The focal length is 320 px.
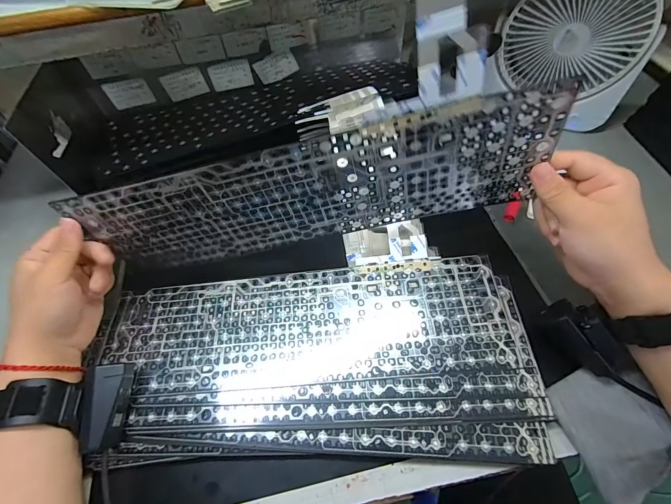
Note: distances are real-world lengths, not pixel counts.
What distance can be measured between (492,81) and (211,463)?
24.49 inches

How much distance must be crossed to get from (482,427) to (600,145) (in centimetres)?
50.0

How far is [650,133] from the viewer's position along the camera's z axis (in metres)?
0.47

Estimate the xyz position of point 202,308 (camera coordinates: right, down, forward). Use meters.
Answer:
(-0.151, 0.064, 0.358)

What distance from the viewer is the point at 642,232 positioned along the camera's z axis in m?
0.25

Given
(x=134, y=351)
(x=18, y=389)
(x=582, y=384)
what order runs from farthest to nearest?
(x=134, y=351) > (x=582, y=384) > (x=18, y=389)

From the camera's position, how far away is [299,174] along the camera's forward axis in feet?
0.86

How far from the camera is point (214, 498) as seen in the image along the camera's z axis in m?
0.28

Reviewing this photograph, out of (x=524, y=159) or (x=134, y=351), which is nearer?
(x=524, y=159)

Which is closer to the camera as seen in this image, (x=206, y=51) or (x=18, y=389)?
(x=18, y=389)

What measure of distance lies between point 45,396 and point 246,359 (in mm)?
164

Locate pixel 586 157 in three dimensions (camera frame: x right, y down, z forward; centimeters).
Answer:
(20.2, -7.6, 26.0)

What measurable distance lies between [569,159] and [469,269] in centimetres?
13.9

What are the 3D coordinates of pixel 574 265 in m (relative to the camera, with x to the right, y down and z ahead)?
(0.213, 0.012, 0.289)

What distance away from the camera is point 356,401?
11.70 inches

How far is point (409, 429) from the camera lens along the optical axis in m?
0.29

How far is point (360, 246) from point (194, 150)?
0.814 ft

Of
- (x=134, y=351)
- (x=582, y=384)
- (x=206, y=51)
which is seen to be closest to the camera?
(x=582, y=384)

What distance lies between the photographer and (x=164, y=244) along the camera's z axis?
326mm

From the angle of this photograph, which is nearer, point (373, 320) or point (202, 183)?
point (202, 183)

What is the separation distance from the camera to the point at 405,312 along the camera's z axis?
1.107 feet

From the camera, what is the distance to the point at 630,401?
30.0 cm

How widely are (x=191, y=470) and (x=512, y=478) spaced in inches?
18.06
